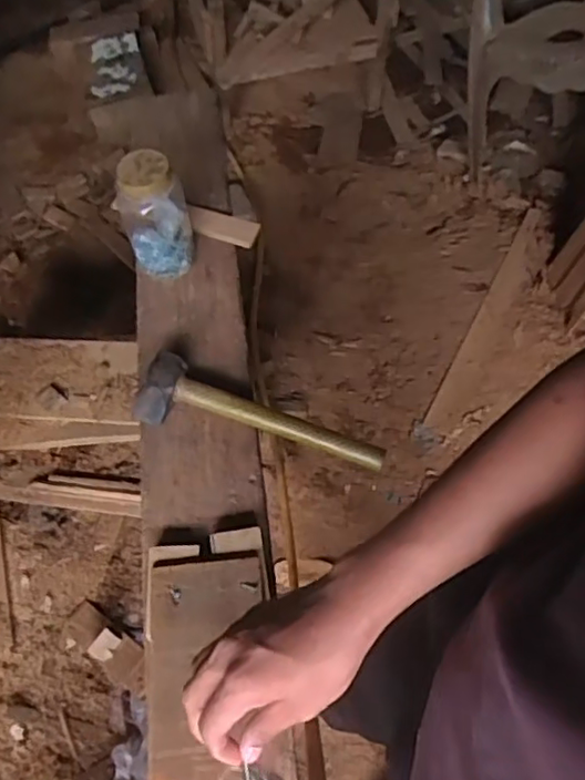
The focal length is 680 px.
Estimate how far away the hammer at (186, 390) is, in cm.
77.4
